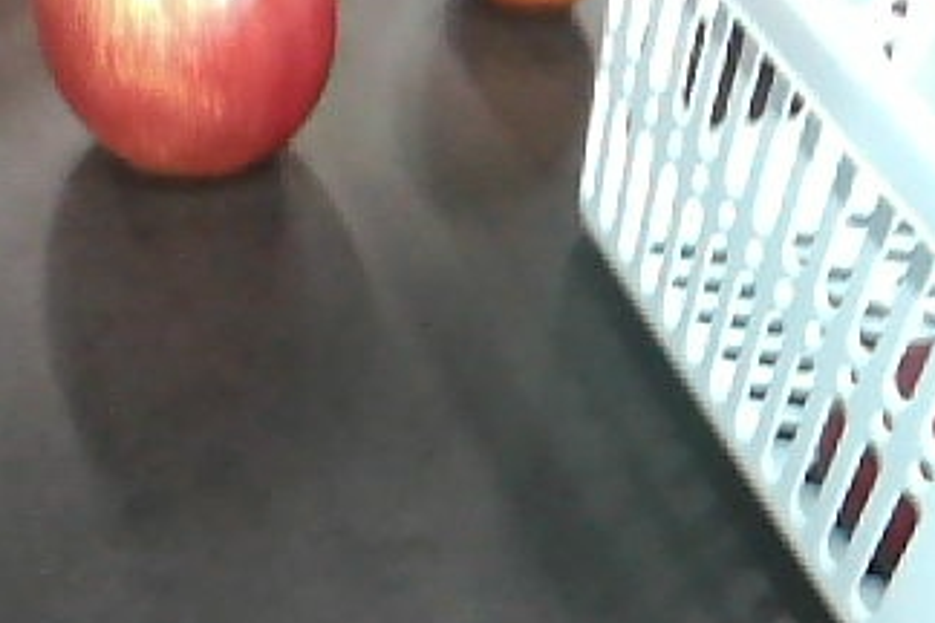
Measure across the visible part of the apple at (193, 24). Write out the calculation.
True size ~ 9.2 cm
Endpoints: (36, 24), (336, 24)
Size in pixels = 336 - 36 = 300 px
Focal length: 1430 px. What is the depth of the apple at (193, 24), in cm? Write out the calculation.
Depth = focal length * true size / size in pixels = 1430 * 9.2 / 300 = 43.9 cm
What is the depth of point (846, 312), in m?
0.343
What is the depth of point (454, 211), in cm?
49.4
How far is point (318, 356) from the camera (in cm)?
43.0
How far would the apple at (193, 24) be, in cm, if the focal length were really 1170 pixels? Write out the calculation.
Depth = focal length * true size / size in pixels = 1170 * 9.2 / 300 = 35.9 cm
